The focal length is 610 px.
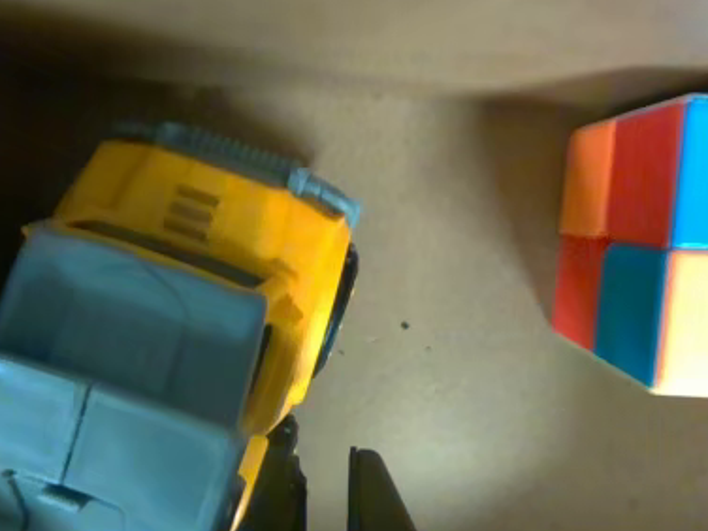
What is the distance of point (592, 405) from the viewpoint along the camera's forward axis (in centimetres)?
16.2

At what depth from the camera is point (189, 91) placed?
14.9cm

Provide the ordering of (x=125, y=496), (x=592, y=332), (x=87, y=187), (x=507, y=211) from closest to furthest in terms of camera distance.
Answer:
(x=125, y=496) < (x=87, y=187) < (x=592, y=332) < (x=507, y=211)

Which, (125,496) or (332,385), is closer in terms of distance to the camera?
(125,496)

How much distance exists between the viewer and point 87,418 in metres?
0.082

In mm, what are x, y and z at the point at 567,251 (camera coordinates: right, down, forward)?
(51, -3, 151)

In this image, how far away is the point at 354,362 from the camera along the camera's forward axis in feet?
0.520

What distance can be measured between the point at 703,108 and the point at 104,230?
0.101 meters

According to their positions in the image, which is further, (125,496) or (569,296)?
(569,296)

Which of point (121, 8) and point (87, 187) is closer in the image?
point (121, 8)

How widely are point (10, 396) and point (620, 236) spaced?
11.0 centimetres

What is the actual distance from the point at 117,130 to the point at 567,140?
0.106m

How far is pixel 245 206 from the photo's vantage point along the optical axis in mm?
110

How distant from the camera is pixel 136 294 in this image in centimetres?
8.8

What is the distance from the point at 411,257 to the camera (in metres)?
0.156

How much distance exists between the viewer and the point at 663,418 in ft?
0.536

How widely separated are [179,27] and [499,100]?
0.082m

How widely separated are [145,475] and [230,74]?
3.37 inches

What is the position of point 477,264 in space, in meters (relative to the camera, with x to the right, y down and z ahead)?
(0.031, 0.000, 0.157)

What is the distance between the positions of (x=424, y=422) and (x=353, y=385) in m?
0.021

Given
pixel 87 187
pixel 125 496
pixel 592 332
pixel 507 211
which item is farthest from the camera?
pixel 507 211

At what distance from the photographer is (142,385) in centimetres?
8.7

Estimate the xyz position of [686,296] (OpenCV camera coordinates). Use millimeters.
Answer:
(56, 5, 106)
